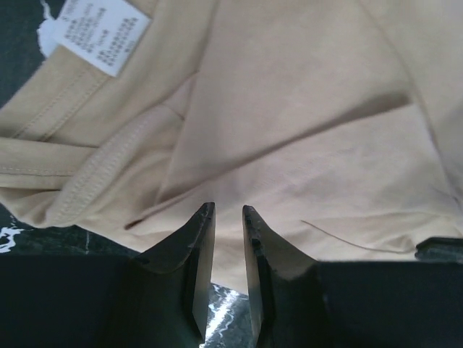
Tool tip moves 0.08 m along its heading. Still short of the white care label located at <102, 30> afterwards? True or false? False.
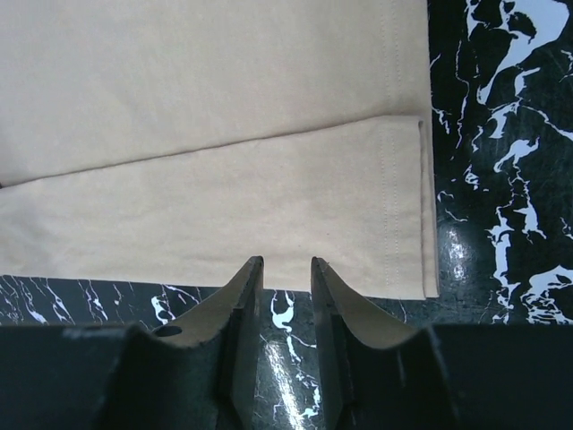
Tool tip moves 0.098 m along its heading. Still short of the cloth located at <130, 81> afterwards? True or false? True.
